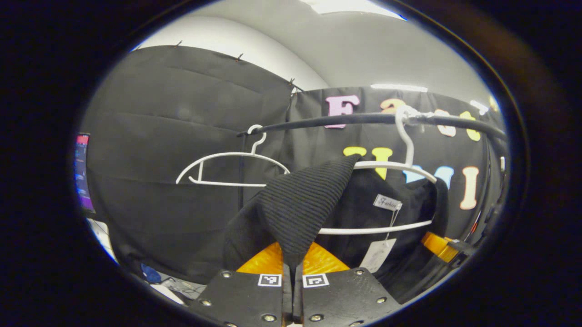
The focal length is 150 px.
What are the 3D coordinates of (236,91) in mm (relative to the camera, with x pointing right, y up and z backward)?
(-398, 619, -882)

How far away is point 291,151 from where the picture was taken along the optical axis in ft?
3.995

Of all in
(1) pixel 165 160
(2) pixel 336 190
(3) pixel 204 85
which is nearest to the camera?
(2) pixel 336 190

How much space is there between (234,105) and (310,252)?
1061 mm

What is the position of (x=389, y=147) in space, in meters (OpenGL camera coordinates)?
(0.683, 0.140, -0.821)

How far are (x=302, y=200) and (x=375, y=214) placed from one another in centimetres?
10.6

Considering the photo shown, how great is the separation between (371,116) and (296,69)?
2312 mm

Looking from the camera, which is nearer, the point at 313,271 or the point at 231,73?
the point at 313,271

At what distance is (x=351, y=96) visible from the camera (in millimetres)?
1012

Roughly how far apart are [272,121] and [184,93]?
2.515 ft

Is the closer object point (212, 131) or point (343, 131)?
point (212, 131)

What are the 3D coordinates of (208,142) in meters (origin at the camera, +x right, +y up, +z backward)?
(-0.512, 0.162, -0.789)

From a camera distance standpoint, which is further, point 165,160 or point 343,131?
point 343,131

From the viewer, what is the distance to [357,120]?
0.690ft

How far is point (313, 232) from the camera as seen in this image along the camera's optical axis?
0.098 meters

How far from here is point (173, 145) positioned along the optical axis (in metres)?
0.621

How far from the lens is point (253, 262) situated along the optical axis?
82 mm

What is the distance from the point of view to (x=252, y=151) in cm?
42.6

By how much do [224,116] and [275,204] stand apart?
37.31 inches

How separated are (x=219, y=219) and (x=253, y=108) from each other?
3.154 feet

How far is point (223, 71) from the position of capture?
76.2cm

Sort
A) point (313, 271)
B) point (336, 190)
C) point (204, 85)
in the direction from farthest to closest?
point (204, 85) > point (336, 190) > point (313, 271)

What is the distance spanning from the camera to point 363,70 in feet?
6.330
